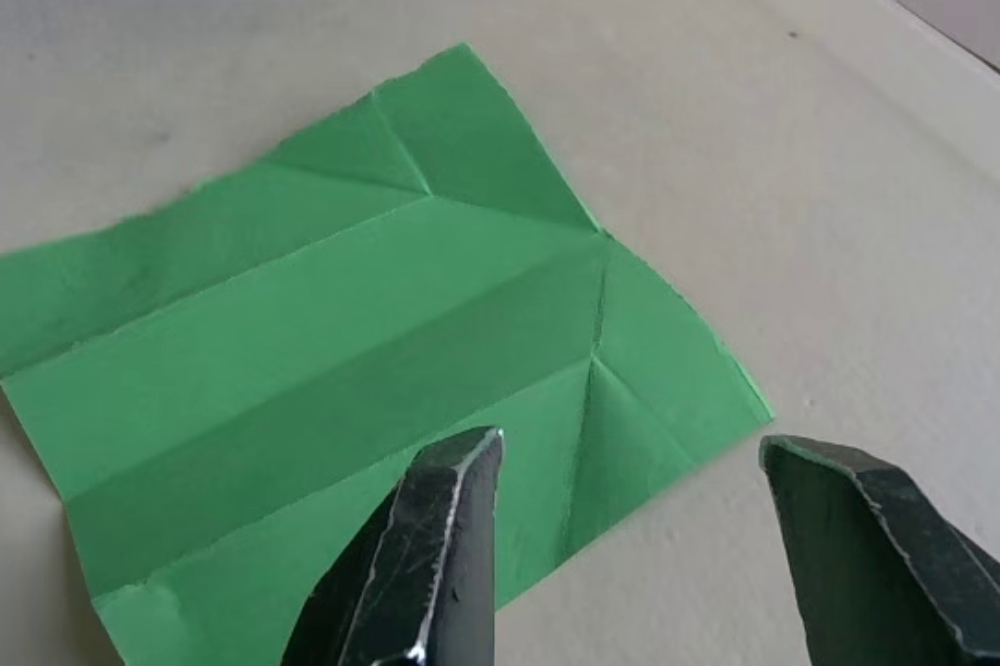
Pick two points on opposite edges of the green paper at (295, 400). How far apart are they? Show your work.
True size ~ 13.7 cm
Opposite edges: (79, 550), (580, 204)
Apparent size = sqrt((580 - 79)**2 + (550 - 204)**2) = 609 px
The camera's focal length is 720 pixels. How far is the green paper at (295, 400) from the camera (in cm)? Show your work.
Depth = focal length * true size / apparent size = 720 * 13.7 / 609 = 16.2 cm
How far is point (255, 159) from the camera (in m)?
0.194
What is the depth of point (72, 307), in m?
0.164
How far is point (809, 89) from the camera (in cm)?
22.6
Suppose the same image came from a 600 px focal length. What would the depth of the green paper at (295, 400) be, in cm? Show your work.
Depth = focal length * true size / apparent size = 600 * 13.7 / 609 = 13.5 cm
